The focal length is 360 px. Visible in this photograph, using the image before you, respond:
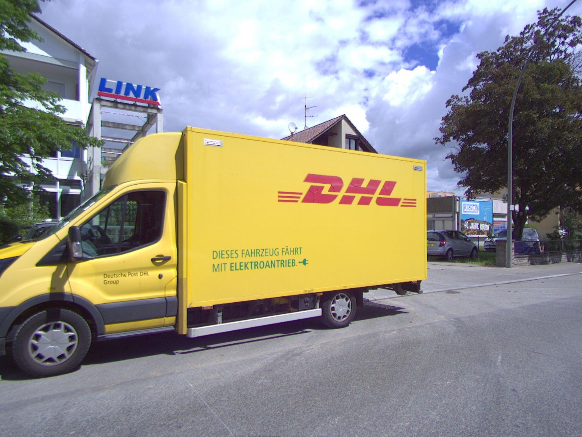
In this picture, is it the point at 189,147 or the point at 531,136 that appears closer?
the point at 189,147

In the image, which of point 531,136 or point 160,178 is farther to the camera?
point 531,136

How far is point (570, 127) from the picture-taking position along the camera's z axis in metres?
16.5

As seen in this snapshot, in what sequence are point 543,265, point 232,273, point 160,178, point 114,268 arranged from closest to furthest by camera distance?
point 114,268, point 160,178, point 232,273, point 543,265

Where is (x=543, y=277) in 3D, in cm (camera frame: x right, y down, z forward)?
(799, 180, 1170)

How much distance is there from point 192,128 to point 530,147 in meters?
17.9

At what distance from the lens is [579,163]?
18.1 metres

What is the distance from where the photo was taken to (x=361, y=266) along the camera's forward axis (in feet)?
19.6

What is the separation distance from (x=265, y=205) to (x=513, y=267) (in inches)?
501

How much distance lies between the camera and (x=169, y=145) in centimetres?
439

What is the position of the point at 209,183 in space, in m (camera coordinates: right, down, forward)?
(-1.04, -0.42, 4.52)

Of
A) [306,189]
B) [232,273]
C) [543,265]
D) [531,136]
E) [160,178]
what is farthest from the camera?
[531,136]

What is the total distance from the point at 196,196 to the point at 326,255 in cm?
221

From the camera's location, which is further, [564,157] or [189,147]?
[564,157]

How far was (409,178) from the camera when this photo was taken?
6.65 metres

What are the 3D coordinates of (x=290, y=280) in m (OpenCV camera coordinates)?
(-0.01, 0.86, 5.16)

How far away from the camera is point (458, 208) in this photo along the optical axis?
32.0 metres

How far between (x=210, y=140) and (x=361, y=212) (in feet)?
9.16

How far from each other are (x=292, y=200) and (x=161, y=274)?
81.4 inches

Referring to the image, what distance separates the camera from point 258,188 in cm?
493

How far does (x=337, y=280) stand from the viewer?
5.66 metres

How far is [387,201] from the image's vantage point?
632cm

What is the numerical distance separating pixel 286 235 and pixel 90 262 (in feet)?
8.29
